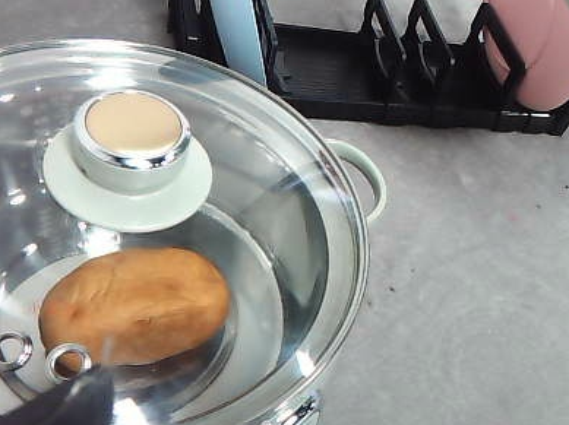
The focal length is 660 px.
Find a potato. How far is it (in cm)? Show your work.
Location: (138, 307)
Edge pixels: (134, 249), (134, 364)
Size in the image = 364 - 249 = 115 px
Physical size ≈ 6.1 cm
Depth = focal length · physical size / size in the image = 660 · 6.1 / 115 = 35.0 cm
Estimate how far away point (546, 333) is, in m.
0.541
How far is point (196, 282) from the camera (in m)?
0.353
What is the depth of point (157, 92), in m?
0.401
